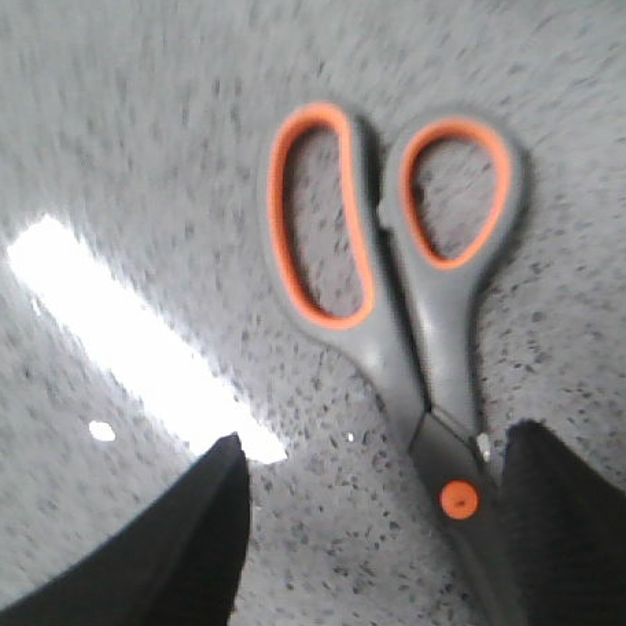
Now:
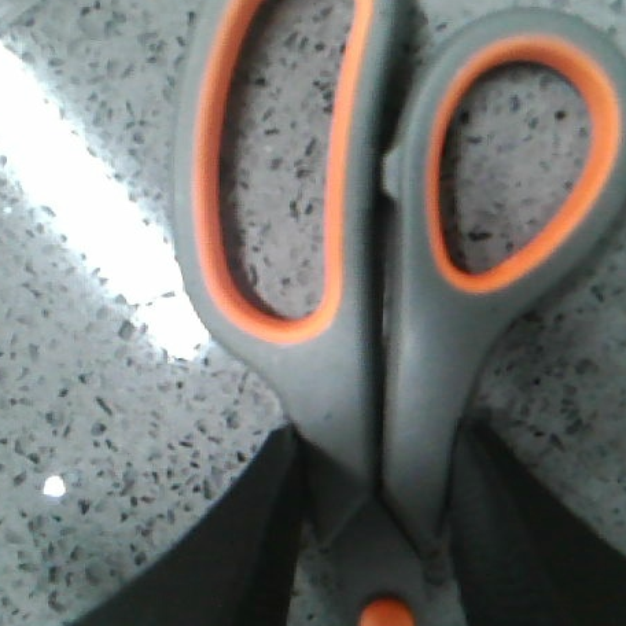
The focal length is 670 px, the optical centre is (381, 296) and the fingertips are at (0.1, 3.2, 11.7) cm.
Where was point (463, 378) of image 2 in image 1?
[460, 320]
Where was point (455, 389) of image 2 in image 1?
[458, 328]
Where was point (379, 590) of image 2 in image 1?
[448, 476]
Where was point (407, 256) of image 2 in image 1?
[406, 256]
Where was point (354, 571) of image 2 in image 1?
[429, 466]
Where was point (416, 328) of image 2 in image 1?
[424, 297]
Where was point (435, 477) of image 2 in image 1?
[464, 389]
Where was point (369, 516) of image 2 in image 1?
[428, 423]
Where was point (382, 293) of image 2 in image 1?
[397, 284]
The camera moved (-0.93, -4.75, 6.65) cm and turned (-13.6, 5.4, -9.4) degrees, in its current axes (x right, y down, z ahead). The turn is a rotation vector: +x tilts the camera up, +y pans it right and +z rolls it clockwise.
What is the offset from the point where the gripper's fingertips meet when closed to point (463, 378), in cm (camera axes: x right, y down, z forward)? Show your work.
In image 1: (460, 320)
Lens distortion: small
Without the rotation = (460, 320) rotated by (13.6, -5.4, 9.4) degrees = (405, 168)
Shift in y = 168 - 378 = -210 px
Pixels from centre = 168 - 296 = -128 px
Depth = (focal length * move down - pixels from centre * move ahead) / shift = (670 * (-4.75) - (-128) * 6.65) / (-210) = (-3182.5 - (-851.2)) / (-210) = -2331.3 / (-210) = 11.1 cm
Right of the camera = (x - centre x) * depth / focal length = (463 - 381) * 11.1 / 670 = 1.4 cm
Down from the camera = (y - centre y) * depth / focal length = (378 - 296) * 11.1 / 670 = 1.4 cm
Offset = (right, down, depth) - fingertips = (1.4, 1.4, 11.1) - (0.1, 3.2, 11.7) = (1.3, -1.8, -0.6) cm
If I closed now, would that point be between the fingertips? no
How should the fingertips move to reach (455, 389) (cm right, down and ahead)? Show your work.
In image 1: (458, 328)
Lens distortion: small
Without the rotation = (458, 328) rotated by (13.6, -5.4, 9.4) degrees = (402, 175)
Shift in y = 175 - 389 = -214 px
Pixels from centre = 175 - 296 = -121 px
Depth = (focal length * move down - pixels from centre * move ahead) / shift = (670 * (-4.75) - (-121) * 6.65) / (-214) = (-3182.5 - (-804.65)) / (-214) = -2377.85 / (-214) = 11.1 cm
Right of the camera = (x - centre x) * depth / focal length = (455 - 381) * 11.1 / 670 = 1.2 cm
Down from the camera = (y - centre y) * depth / focal length = (389 - 296) * 11.1 / 670 = 1.5 cm
Offset = (right, down, depth) - fingertips = (1.2, 1.5, 11.1) - (0.1, 3.2, 11.7) = (1.1, -1.7, -0.6) cm
If I closed now, would that point be between the fingertips? maybe
